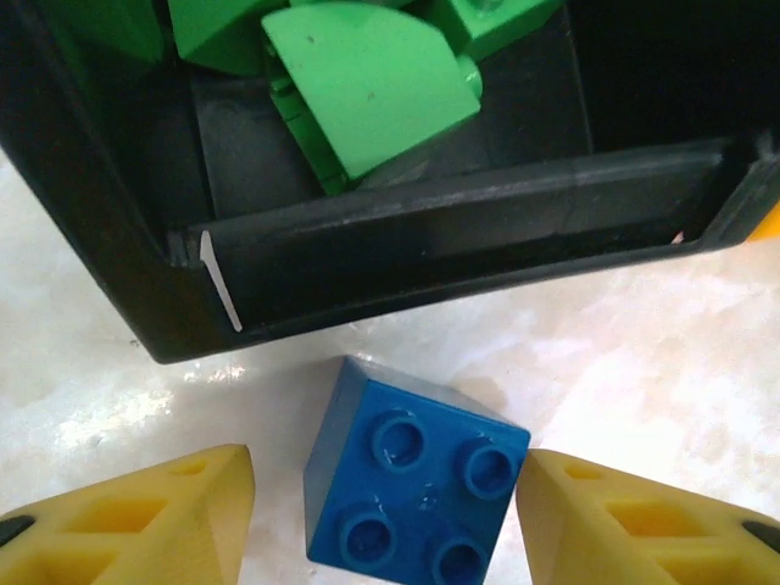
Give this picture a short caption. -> A yellow gripper straddles a blue toy brick beside a black bin of green bricks.
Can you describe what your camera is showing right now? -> My two yellow gripper fingers are on either side of a blue toy brick with four studs, on a pale, mottled surface. Beyond it is a black bin holding some green toy bricks. A bit of something orange-yellow shows at the right edge.
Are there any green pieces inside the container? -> Yes, there are.
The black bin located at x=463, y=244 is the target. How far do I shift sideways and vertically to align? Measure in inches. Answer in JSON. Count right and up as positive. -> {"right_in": 0.5, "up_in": 1.7}
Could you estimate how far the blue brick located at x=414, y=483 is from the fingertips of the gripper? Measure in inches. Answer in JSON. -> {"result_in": 0.6}
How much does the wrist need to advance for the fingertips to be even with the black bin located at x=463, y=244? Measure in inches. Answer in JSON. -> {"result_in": 0.5}
